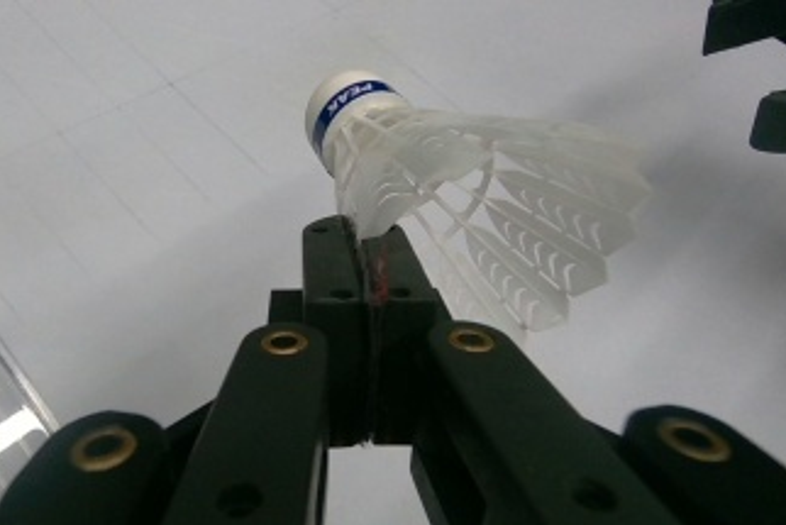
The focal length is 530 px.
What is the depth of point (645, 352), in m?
0.24
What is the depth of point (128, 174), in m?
0.23
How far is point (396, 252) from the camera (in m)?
0.10
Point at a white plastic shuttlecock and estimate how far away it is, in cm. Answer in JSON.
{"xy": [518, 260], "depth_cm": 12.8}
